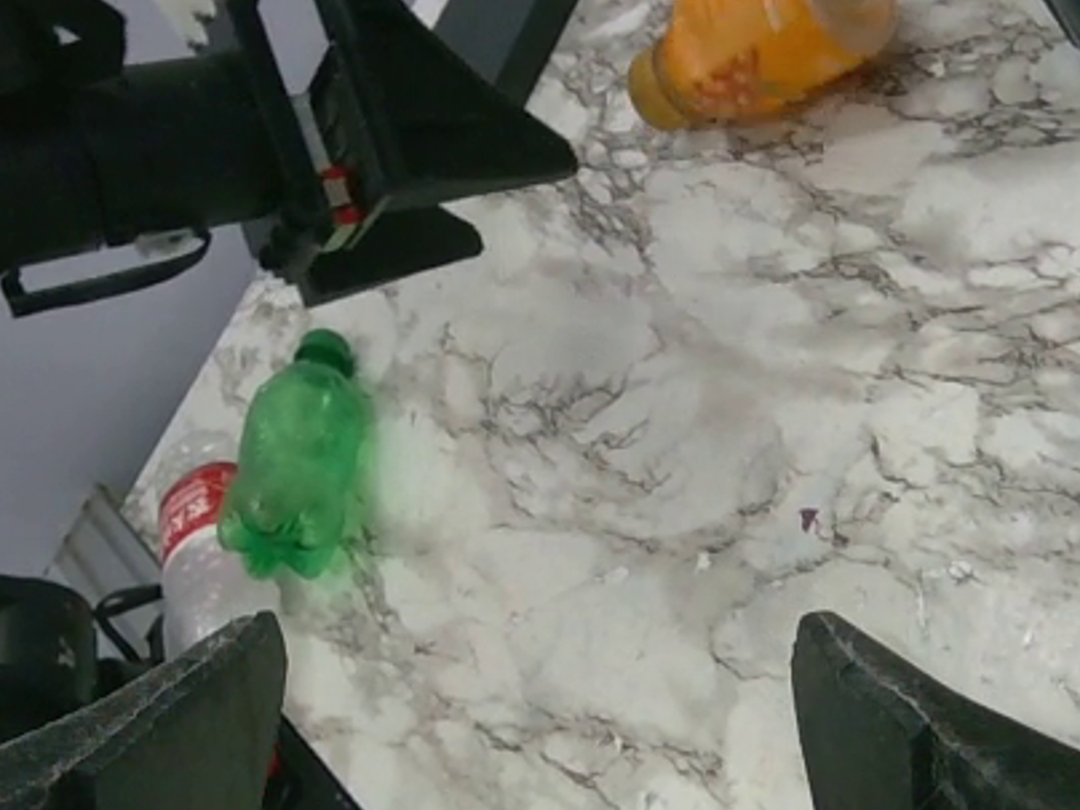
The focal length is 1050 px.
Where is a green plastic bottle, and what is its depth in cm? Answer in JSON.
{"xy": [290, 511], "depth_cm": 51.5}
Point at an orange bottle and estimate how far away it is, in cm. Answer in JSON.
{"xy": [795, 4], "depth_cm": 40.1}
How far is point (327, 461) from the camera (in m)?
0.543
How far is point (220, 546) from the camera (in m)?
0.553
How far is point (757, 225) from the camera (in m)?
0.456
